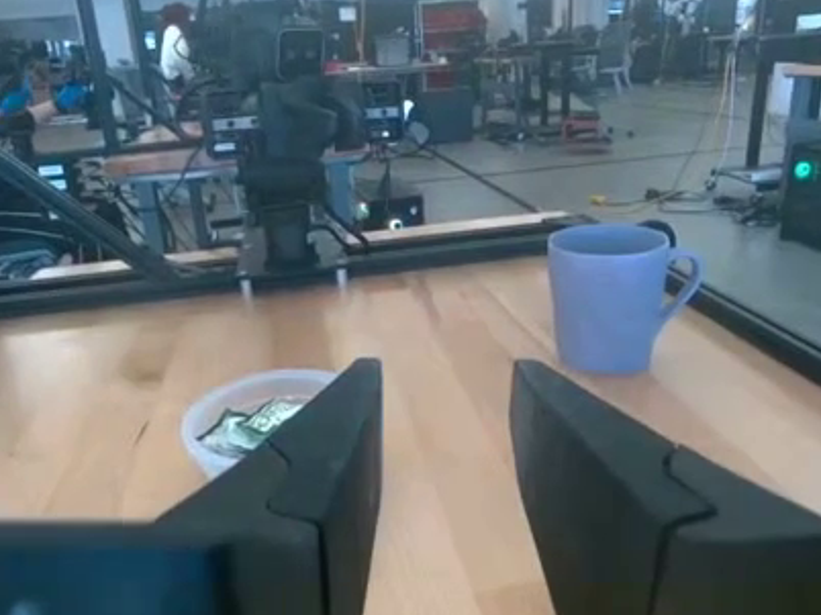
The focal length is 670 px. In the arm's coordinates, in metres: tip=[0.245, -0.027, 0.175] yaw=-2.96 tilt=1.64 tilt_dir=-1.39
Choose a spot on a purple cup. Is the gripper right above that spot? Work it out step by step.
Purple cup: at (611, 297)
Going straight down, the gripper lands: below the picture
Gap right in the picture ≈ 0.146 m
Gap up in the picture ≈ 0.362 m
Picture right, in the arm's axes = (cos(yaw), sin(yaw)) = (cos(-2.96), sin(-2.96)) = (-0.984, -0.181)
Picture up, in the arm's axes = (-sin(yaw), cos(yaw)) = (0.181, -0.984)
Move = gap right × picture right + gap up × picture up = 0.146 × (-0.984, -0.181) + 0.362 × (0.181, -0.984) = (-0.078, -0.383) m
Goal = tip + move = (0.245, -0.027) + (-0.078, -0.383) = (0.167, -0.410) m
Distance to move = √((-0.078)² + (-0.383)²) = 0.391 m
Lined up (within 0.02 m)? 0.391 ≥ 0.02, so no
